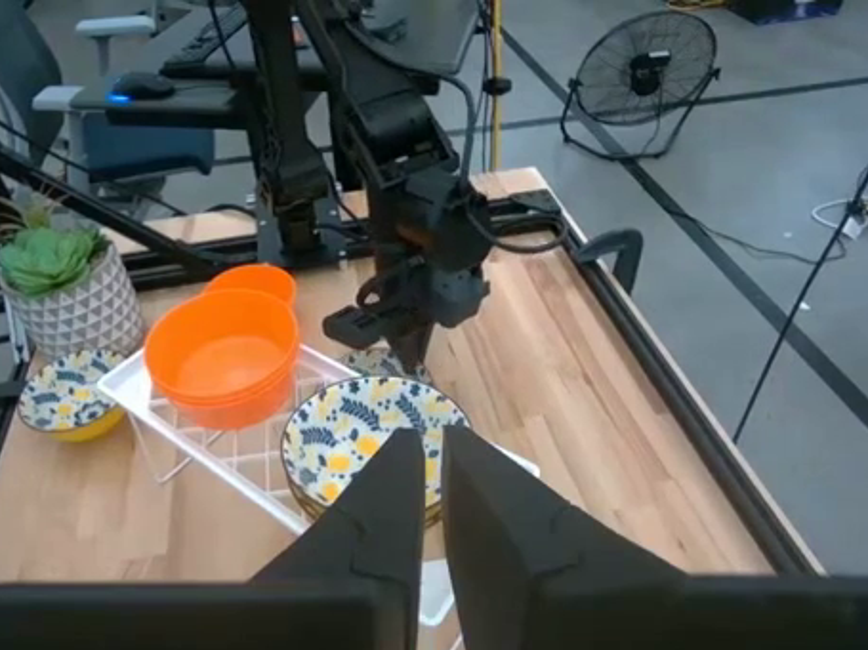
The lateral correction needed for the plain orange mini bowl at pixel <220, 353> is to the left.
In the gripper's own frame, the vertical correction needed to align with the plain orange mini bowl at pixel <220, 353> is 13.4 cm down.
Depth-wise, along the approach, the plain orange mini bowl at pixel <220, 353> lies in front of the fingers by 39.2 cm.
